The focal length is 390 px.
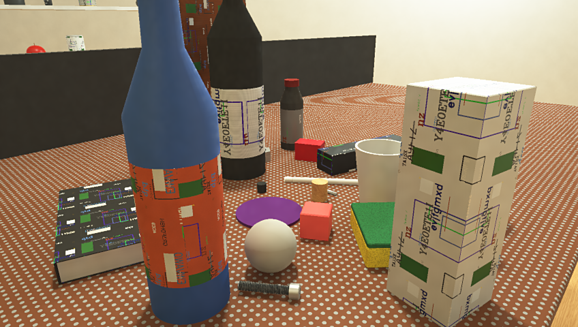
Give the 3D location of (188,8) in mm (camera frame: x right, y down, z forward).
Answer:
(-160, -246, 613)

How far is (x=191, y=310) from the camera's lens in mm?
343

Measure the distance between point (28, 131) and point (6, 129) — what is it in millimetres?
38

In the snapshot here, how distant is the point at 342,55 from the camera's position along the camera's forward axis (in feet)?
4.912

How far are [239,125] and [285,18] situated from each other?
2.278 m

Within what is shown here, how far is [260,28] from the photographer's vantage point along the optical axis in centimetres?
274.6

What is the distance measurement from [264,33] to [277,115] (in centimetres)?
182.4

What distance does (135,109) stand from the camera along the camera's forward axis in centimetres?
28.7

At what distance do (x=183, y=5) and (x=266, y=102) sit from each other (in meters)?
0.668

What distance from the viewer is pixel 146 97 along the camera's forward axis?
284mm

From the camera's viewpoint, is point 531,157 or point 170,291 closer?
point 170,291

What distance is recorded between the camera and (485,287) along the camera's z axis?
14.16 inches

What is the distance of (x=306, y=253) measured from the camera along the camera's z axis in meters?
0.452

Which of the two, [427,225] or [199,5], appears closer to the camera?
[427,225]

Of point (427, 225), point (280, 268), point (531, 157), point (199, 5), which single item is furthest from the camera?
point (531, 157)

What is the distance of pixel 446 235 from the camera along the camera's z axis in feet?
1.041

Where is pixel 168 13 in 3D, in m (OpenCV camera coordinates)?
(-0.088, -0.110, 0.281)
